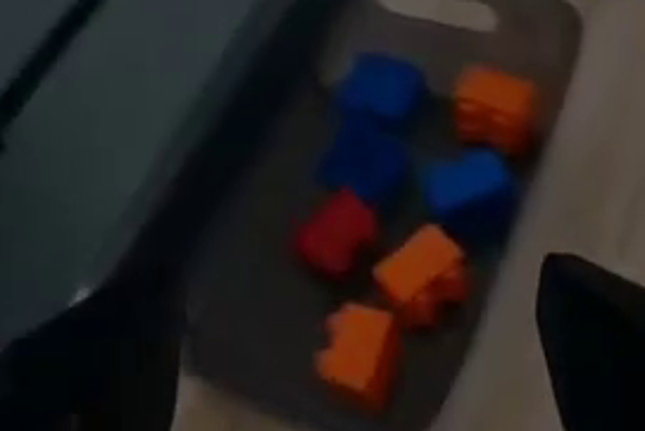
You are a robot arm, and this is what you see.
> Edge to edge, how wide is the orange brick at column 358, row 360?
Something like 2.9 centimetres.
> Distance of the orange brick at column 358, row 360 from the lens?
29.5 centimetres from the camera.
